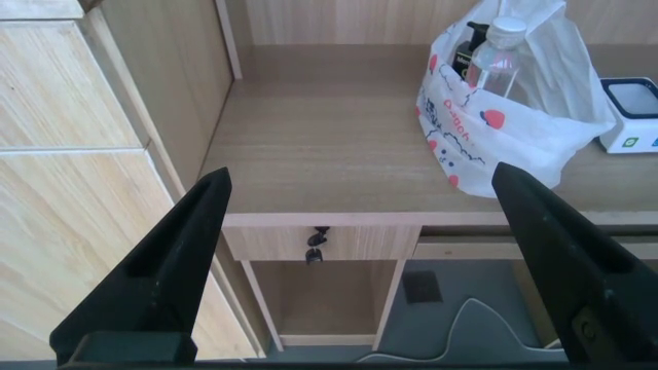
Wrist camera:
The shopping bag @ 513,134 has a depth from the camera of 0.398 m.
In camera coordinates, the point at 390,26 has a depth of 0.683 m.
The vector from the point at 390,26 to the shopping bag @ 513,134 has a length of 0.409 m.
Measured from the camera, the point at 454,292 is 1.082 m away.
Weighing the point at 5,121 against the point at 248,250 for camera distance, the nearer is the point at 5,121.
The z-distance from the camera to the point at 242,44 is 0.622 m.
